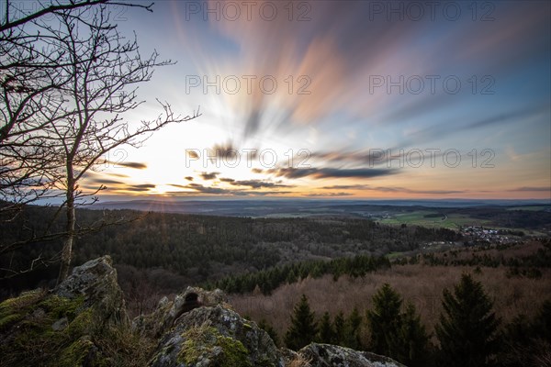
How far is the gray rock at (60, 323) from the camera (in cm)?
447.3
